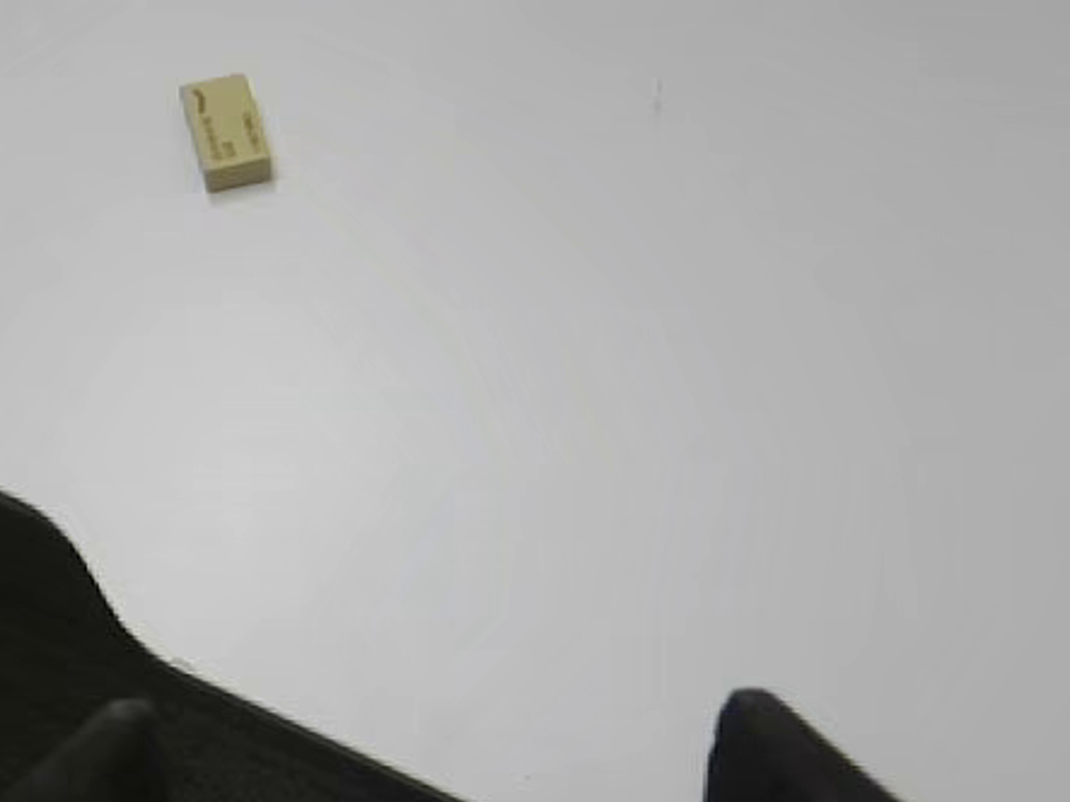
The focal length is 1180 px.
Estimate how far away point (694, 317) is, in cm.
36.2
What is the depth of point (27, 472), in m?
0.330
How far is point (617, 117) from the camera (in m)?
0.384
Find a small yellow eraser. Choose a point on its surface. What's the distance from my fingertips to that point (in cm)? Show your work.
Where the fingertips would meet: at (448, 783), depth ~ 12.1 cm
Small yellow eraser: at (228, 129), depth ~ 35.8 cm
Forward = object depth - fingertip depth = 35.8 - 12.1 = 23.7 cm
Right of the fingertips ~ -6.8 cm
Down from the fingertips ~ -14.7 cm
Distance = sqrt(forward**2 + right**2 + down**2) = sqrt(23.7**2 + (-6.8)**2 + (-14.7)**2) = 28.7 cm
